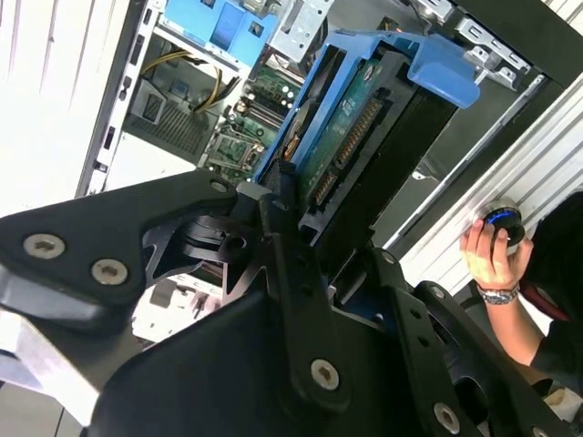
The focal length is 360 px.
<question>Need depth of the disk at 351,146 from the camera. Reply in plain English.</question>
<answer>That's 11.6 centimeters.</answer>
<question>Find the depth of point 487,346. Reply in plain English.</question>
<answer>It's about 10.1 centimeters away.</answer>
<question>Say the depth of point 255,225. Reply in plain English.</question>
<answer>Depth: 11.6 centimeters.</answer>
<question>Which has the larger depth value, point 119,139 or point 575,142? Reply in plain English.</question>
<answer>Point 575,142 is further.</answer>
